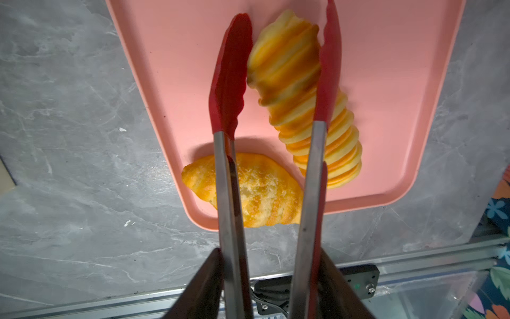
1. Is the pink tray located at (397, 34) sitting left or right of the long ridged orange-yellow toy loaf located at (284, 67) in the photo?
right
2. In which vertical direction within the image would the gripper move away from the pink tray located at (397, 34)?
down
